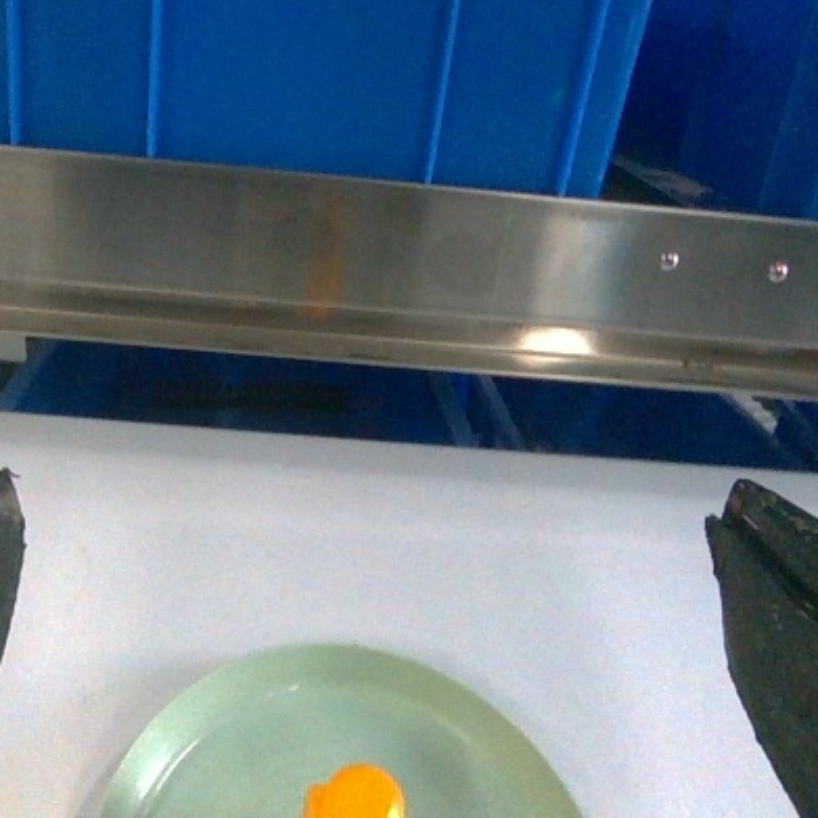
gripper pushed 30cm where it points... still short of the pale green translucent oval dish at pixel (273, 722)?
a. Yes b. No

b

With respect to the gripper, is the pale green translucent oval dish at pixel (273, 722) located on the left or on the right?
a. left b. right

a

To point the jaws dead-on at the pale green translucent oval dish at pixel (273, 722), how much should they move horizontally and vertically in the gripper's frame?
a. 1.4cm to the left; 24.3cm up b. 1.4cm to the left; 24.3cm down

b

